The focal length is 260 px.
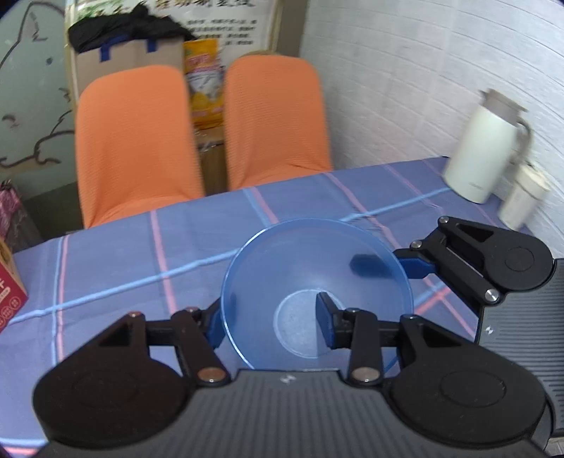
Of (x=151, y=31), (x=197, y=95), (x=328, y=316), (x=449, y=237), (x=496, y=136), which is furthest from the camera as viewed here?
(x=197, y=95)

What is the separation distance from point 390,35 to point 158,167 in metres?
0.832

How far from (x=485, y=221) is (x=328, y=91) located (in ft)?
2.741

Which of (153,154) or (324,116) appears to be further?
(324,116)

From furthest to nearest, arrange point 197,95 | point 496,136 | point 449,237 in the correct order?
1. point 197,95
2. point 496,136
3. point 449,237

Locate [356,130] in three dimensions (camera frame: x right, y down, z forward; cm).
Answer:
(25.0, -39.9, 93.3)

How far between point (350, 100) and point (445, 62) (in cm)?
44.1

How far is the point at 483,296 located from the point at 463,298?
0.016 metres

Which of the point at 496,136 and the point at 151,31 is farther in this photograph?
the point at 151,31

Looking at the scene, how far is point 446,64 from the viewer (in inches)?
20.39

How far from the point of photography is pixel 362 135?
91.2cm

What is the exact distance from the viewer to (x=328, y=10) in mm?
799

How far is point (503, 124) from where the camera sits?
373 millimetres

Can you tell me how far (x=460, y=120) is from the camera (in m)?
0.558

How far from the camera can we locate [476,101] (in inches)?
19.34

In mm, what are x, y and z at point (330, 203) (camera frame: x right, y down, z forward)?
(60, -48, 402)

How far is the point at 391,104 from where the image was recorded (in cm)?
74.8

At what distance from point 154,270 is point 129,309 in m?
0.057

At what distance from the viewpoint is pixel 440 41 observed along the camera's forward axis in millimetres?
495

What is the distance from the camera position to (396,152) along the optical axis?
2.629 ft

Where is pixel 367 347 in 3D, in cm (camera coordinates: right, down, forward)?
(2.3, 3.5, 7.3)

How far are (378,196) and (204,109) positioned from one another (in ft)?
2.762

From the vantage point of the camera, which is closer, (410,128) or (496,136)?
(496,136)
